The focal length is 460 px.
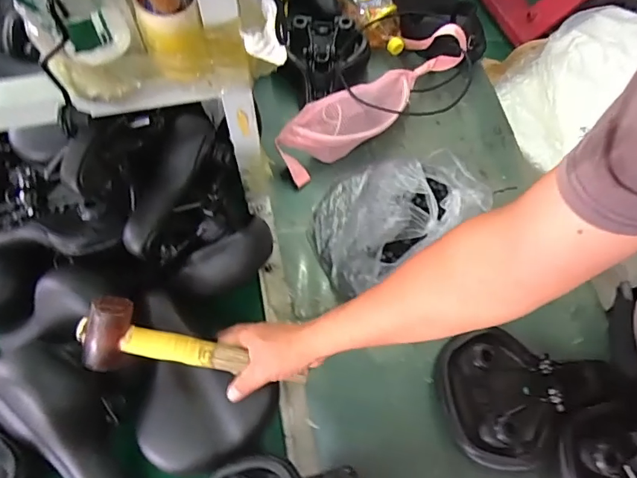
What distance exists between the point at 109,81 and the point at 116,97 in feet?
0.067

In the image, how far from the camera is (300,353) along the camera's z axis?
1.811 feet

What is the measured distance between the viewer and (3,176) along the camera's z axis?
2.466 feet

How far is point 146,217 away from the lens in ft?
2.009

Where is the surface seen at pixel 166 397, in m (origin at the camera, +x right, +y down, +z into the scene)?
(-0.195, 0.203, 0.593)

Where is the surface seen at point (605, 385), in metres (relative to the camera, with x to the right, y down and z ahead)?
(0.396, 0.202, 0.640)

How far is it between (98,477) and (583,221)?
2.019 ft

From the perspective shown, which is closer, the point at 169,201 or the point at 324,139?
the point at 169,201

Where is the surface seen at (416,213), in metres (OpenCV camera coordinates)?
(0.147, -0.038, 0.693)

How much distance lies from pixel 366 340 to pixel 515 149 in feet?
1.844

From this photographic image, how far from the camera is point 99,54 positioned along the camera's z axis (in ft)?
1.597

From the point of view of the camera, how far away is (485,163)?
2.781ft

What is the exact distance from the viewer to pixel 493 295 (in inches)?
16.47

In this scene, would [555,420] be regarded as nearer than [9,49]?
Yes

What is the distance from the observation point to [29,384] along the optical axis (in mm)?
527

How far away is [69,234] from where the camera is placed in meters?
0.628

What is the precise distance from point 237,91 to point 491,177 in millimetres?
487

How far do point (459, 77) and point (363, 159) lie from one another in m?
0.264

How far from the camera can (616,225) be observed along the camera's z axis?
12.01 inches

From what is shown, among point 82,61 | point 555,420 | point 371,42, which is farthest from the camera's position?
point 371,42

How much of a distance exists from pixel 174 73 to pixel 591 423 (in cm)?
68.6

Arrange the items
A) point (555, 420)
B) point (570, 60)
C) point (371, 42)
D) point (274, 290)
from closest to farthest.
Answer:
point (555, 420) < point (274, 290) < point (371, 42) < point (570, 60)

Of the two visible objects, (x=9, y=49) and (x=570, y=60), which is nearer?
(x=9, y=49)
